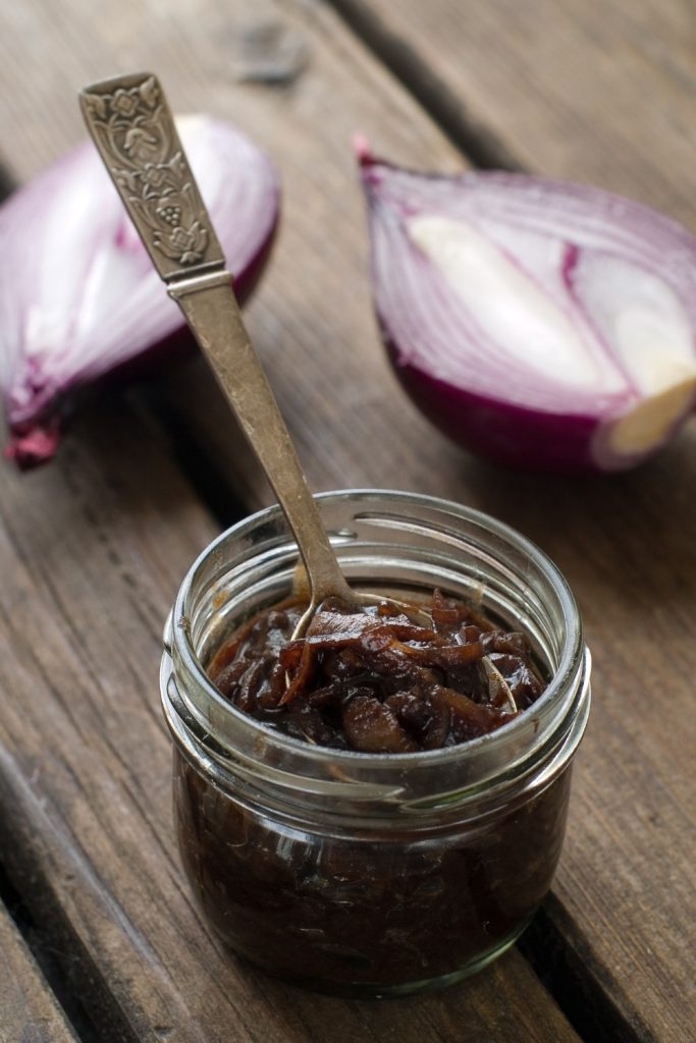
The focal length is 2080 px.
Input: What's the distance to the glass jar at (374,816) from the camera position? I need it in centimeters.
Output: 33.3
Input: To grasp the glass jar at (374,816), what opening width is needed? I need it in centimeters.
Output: 6.5
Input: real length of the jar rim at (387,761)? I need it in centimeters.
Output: 6.9
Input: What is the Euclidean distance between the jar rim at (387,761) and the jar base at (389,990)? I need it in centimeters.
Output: 5.7
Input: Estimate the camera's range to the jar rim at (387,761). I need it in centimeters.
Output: 32.6
